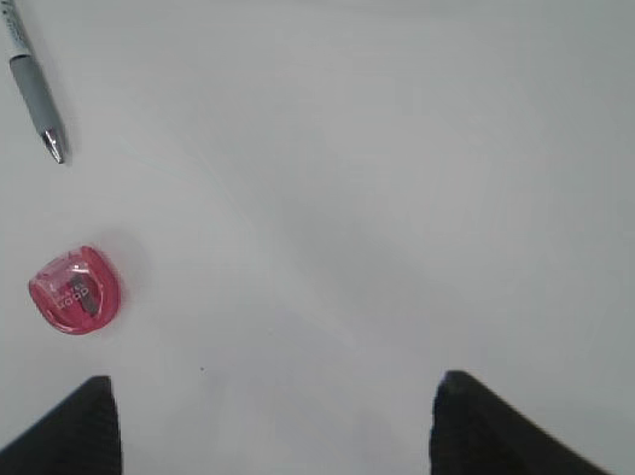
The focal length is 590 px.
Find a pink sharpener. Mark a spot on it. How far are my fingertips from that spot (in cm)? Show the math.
Where the fingertips would meet: pixel (272, 391), depth ~ 12.1 cm
Pink sharpener: pixel (76, 291), depth ~ 29.1 cm
Forward = object depth - fingertip depth = 29.1 - 12.1 = 17.0 cm
Right of the fingertips ~ -9.7 cm
Down from the fingertips ~ -1.4 cm
Distance = sqrt(forward**2 + right**2 + down**2) = sqrt(17.0**2 + (-9.7)**2 + (-1.4)**2) = 19.6 cm
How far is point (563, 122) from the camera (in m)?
0.293
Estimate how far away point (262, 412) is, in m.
0.305
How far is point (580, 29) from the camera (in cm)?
29.1
